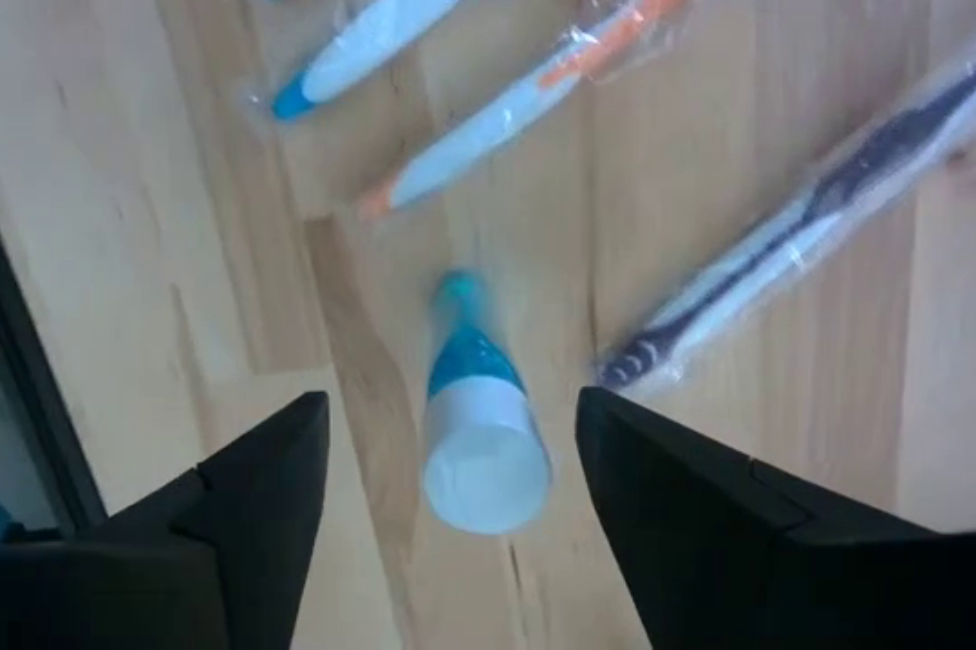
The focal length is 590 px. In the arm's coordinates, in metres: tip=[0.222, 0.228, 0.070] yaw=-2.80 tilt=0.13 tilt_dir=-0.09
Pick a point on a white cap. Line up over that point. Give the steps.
White cap: pixel (479, 443)
Where the gripper would land: (466, 417)
Offset right in the image ≈ 0.002 m
Offset up in the image ≈ 0.002 m
Image right, in the arm's axes = (cos(yaw), sin(yaw)) = (cos(-2.80), sin(-2.80)) = (-0.942, -0.335)
Image up, in the arm's axes = (-sin(yaw), cos(yaw)) = (0.335, -0.942)
Move = offset right · image right + offset up · image up = 0.002 · (-0.942, -0.335) + 0.002 · (0.335, -0.942) = (-0.001, -0.003) m
Goal = tip + move = (0.222, 0.228) + (-0.001, -0.003) = (0.221, 0.225) m
Distance to move = √((-0.001)² + (-0.003)²) = 0.003 m
Lined up before the move (within 0.02 m)? 0.003 < 0.02, so yes
